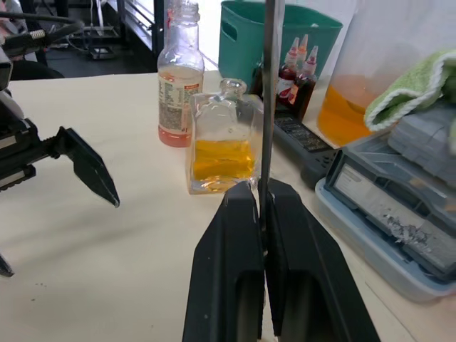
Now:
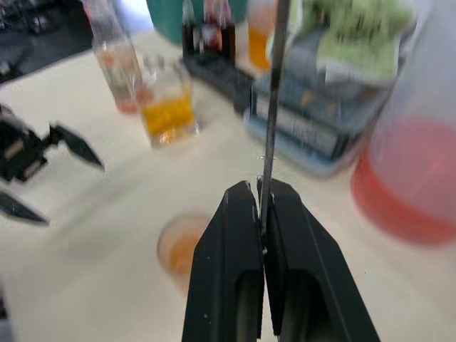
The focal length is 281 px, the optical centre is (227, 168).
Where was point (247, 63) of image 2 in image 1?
[317, 130]
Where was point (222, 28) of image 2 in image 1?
[301, 82]
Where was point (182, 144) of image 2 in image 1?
hidden
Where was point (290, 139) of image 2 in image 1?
[378, 230]
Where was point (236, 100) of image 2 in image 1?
[307, 166]
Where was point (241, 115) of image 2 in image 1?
[307, 183]
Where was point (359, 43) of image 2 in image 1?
out of view
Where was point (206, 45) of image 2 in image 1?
[277, 95]
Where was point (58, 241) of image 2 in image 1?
[15, 290]
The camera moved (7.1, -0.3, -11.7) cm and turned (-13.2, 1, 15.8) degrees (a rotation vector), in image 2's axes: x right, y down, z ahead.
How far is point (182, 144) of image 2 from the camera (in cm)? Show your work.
In image 1: hidden, so can't triangulate
Depth by eye ≈ 48.2 cm
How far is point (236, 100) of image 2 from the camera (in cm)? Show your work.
In image 1: (307, 166)
Lens distortion: small
Corrected for the turn = (307, 166) rotated by (13.2, -1, -15.8) degrees = (292, 79)
Disparity in x = 292 - 236 = 56 px
Pixels from centre = 292 - 227 = 65 px
Depth = (focal length × move right - pixels from centre × move ahead) / disparity = (281 × 7.1 - 65 × (-11.7)) / 56 = (1995.1 - (-760.5)) / 56 = 2755.6 / 56 = 49.2 cm
